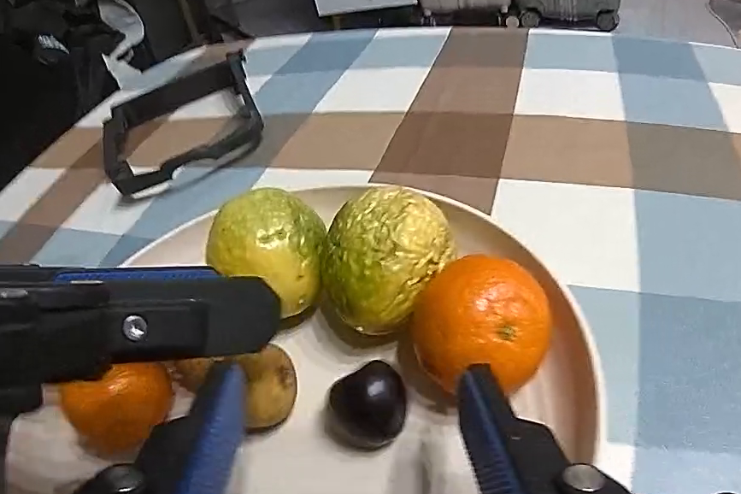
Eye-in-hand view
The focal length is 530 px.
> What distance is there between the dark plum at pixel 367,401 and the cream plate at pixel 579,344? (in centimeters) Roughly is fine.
6 centimeters
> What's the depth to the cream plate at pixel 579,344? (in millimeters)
139 millimeters
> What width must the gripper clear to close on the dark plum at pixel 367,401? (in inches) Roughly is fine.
1 inch
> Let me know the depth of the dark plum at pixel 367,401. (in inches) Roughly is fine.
6 inches
